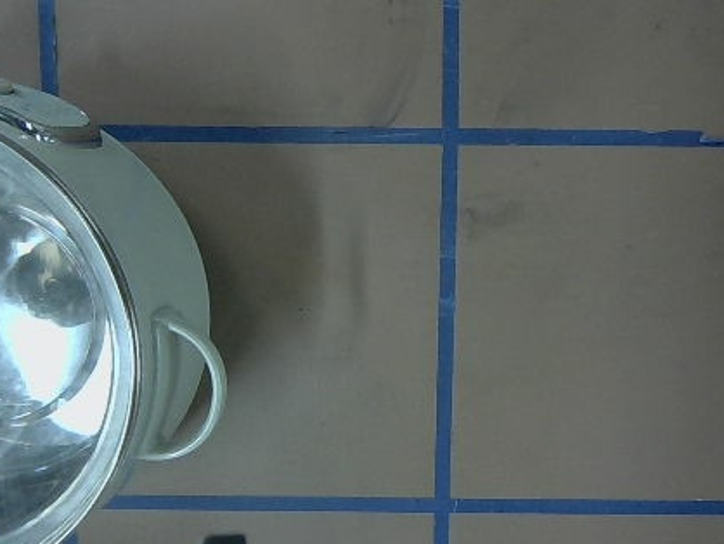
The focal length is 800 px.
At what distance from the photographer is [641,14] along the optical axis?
0.46m

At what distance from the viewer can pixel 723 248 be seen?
48.2 centimetres

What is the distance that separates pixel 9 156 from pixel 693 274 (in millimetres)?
387

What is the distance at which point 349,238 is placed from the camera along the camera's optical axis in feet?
1.65

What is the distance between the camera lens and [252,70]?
1.604ft

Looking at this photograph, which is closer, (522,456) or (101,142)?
(101,142)

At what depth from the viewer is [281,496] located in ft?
1.75

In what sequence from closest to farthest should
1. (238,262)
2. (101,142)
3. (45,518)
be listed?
(45,518), (101,142), (238,262)

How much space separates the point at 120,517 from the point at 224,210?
0.22m

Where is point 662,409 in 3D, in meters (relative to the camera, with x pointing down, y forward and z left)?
(0.089, 0.503, -0.193)

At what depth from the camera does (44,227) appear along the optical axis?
1.513 feet

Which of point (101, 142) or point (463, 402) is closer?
point (101, 142)

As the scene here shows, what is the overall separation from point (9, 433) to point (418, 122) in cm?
29.4

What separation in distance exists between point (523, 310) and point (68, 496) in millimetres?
274

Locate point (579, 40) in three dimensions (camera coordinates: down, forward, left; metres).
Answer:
(-0.139, 0.469, -0.131)

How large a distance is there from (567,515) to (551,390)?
0.09 metres

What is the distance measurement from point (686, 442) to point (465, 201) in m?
0.21

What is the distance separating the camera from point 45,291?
1.567 feet

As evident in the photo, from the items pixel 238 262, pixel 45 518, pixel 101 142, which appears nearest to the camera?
pixel 45 518

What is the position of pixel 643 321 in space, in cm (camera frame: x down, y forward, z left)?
(3.1, 49.4, -17.8)

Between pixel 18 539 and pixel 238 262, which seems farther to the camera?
pixel 238 262

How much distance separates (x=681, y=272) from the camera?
48.7cm

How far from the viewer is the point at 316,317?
1.679ft
